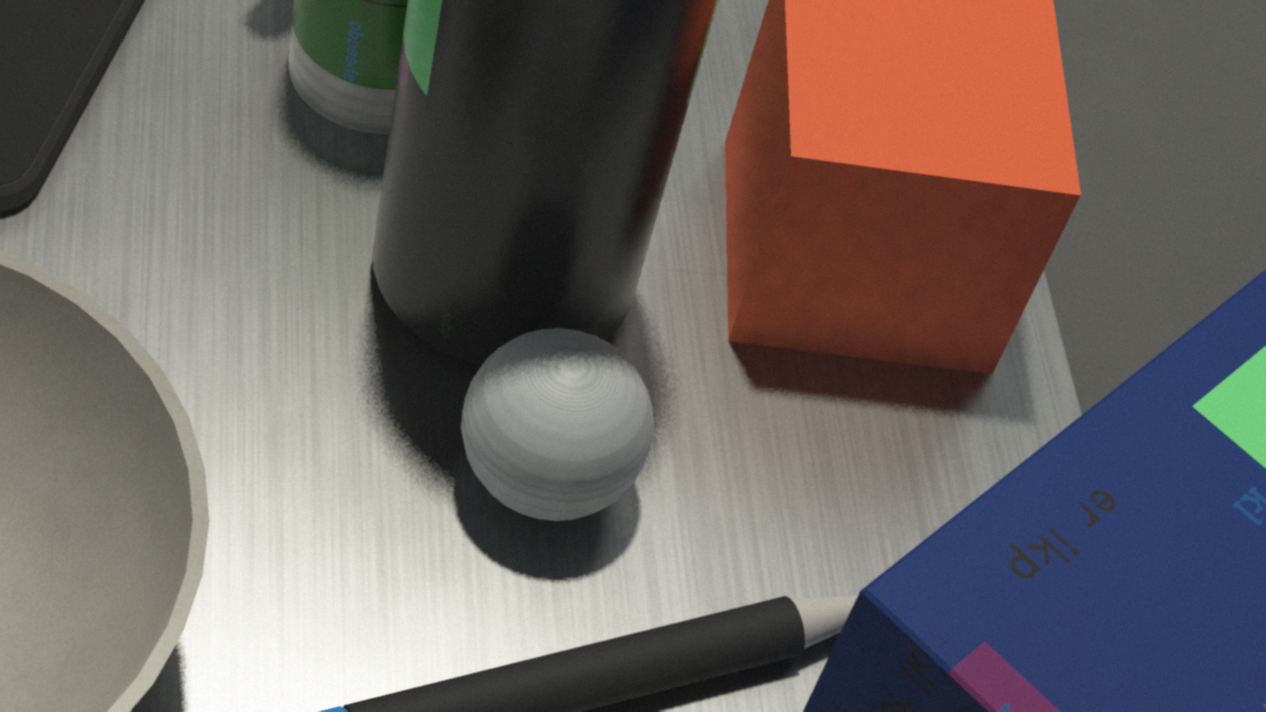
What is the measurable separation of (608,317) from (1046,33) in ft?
0.39

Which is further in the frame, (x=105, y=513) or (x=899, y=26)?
(x=899, y=26)

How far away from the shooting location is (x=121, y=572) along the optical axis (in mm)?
446

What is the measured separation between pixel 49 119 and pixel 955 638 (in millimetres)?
244

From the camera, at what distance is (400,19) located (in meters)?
0.53

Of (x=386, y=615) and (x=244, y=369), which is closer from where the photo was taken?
(x=386, y=615)

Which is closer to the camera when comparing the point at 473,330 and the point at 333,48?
the point at 473,330

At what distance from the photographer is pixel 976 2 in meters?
0.53

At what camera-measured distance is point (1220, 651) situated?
1.385ft

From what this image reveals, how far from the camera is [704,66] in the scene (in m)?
0.59

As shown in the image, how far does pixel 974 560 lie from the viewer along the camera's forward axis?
425mm

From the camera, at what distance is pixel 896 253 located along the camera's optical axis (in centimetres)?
51.0

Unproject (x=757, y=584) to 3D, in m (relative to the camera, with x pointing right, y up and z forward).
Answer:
(0.026, -0.048, 0.495)

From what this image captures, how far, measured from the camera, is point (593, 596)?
0.49 metres

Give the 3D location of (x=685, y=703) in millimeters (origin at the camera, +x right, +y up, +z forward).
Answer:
(11, -70, 474)

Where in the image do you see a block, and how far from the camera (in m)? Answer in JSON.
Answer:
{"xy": [896, 177], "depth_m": 0.491}

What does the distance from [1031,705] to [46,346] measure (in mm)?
201

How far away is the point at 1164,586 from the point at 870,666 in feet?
0.18
